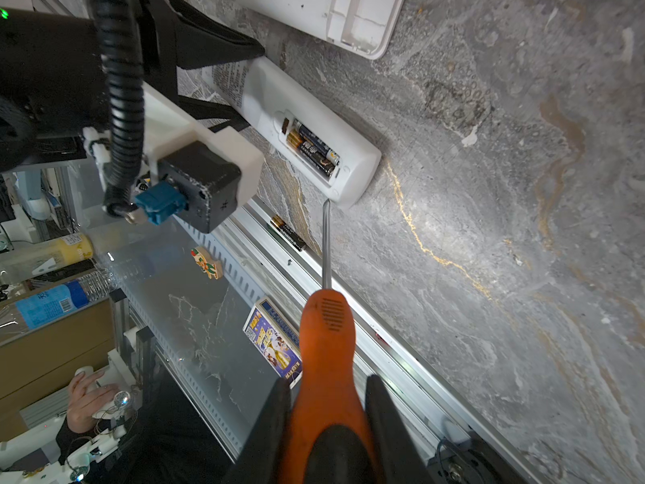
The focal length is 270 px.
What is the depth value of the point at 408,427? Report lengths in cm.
Its depth is about 25.5 cm.

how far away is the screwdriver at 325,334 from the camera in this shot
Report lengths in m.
About 0.098 m.

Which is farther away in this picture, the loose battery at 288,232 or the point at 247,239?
It's the point at 247,239.

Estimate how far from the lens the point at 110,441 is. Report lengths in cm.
Looks like 65.6 cm.

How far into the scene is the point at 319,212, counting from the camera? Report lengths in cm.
23.7 cm, roughly.

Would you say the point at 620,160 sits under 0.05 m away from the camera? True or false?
false

